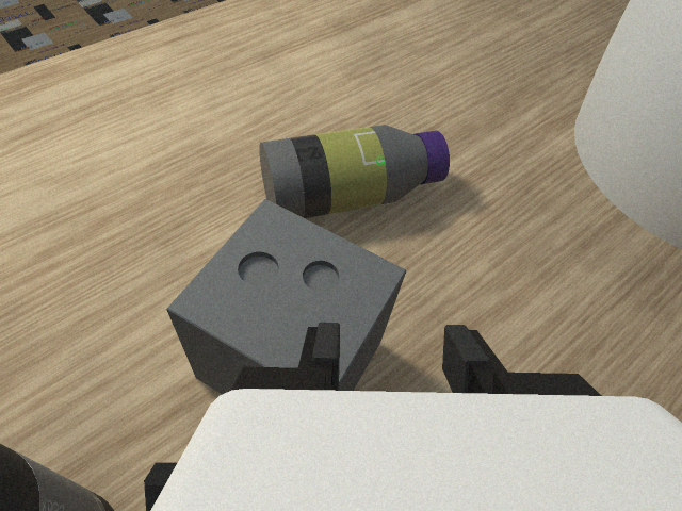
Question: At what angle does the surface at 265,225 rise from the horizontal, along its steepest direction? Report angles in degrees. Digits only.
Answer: 0

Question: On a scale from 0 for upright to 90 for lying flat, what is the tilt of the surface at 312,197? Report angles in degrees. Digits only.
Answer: 19

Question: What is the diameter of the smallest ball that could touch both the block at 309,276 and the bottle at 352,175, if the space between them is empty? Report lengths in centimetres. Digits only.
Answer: 3

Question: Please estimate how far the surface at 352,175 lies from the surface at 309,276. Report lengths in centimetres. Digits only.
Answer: 9

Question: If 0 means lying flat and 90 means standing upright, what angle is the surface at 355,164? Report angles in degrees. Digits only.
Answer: 35

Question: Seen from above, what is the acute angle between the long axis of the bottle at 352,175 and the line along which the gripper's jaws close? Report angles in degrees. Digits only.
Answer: 18

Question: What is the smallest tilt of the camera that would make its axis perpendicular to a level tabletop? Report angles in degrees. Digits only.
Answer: 35

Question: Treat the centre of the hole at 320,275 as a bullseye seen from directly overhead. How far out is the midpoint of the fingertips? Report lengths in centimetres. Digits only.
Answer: 4

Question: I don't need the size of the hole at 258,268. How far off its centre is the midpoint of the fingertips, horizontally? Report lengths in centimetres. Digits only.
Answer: 6

